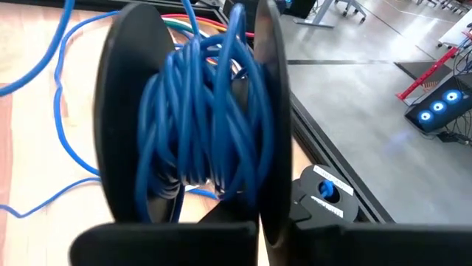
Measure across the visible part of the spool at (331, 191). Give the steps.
Real span ≈ 6.8 cm
Opposite edges: (303, 170), (358, 211)
Span in the image = √((358 - 303)² + (211 - 170)²) = 69 px
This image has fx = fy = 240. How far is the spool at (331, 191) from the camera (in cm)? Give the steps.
Distance from the camera = focal length × real span / span in the image = 240 × 6.8 / 69 = 23.7 cm
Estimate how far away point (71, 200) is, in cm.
19.7
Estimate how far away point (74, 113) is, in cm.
24.9
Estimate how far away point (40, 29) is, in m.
0.310
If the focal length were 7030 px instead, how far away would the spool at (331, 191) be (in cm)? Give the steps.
Distance from the camera = focal length × real span / span in the image = 7030 × 6.8 / 69 = 692.8 cm
